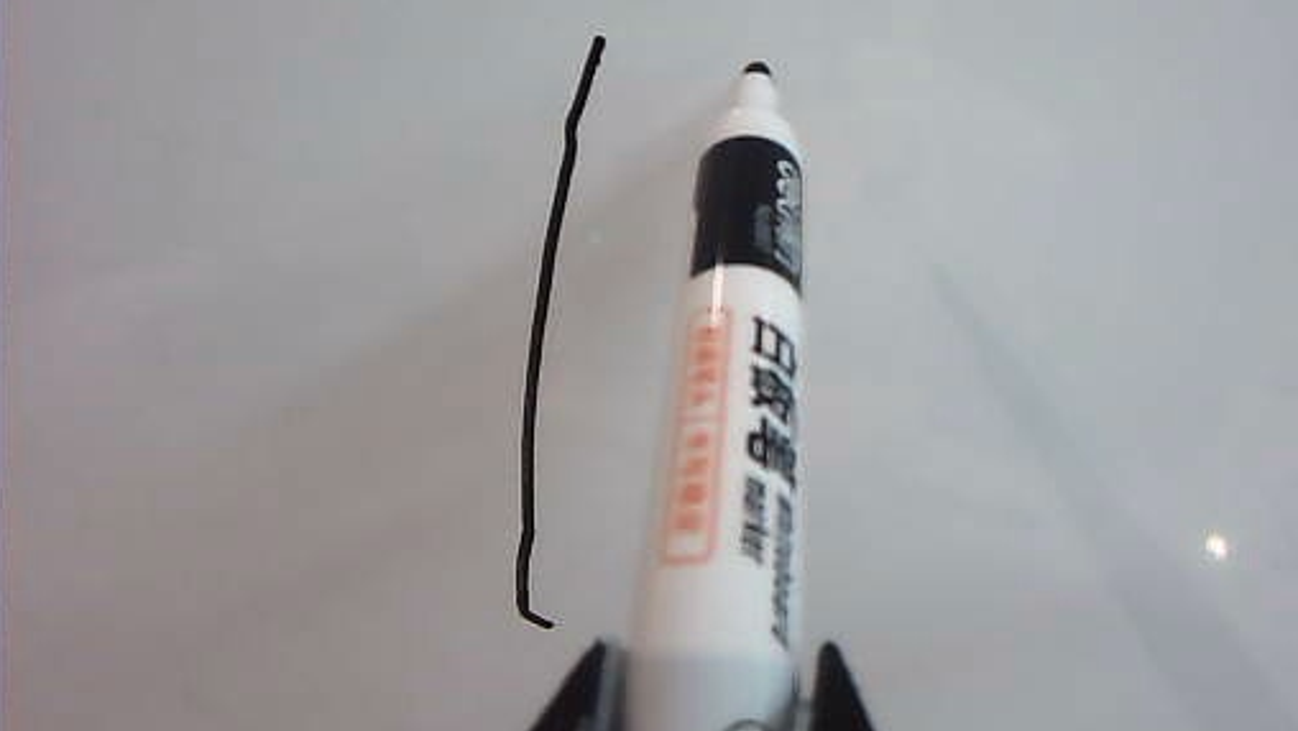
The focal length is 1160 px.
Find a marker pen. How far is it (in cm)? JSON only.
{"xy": [716, 612], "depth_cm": 9.5}
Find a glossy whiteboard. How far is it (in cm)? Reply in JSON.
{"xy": [1186, 336], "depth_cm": 19.6}
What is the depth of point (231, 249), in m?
0.255
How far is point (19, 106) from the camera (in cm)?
26.4
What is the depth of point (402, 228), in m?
0.240
